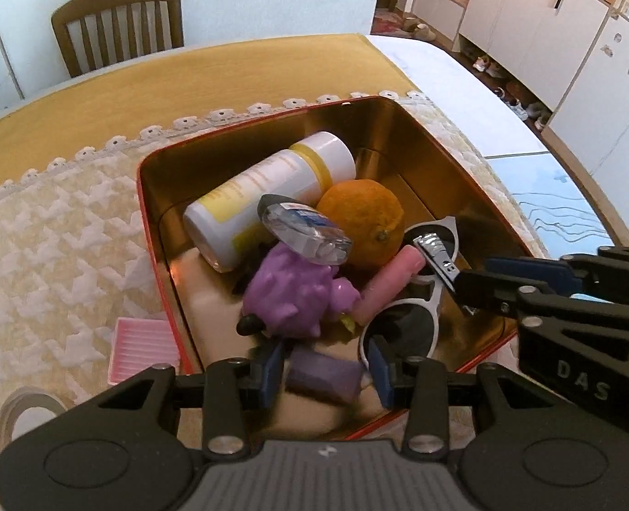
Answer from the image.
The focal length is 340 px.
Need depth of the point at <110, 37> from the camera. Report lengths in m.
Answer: roughly 0.743 m
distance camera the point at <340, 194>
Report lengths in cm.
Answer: roughly 18.2 cm
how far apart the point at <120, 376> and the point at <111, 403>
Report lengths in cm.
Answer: roughly 12.0 cm
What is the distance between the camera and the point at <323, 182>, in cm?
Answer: roughly 20.0 cm
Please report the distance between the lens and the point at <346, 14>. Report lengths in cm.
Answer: roughly 99.4 cm
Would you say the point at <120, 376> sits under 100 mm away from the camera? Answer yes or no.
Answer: no
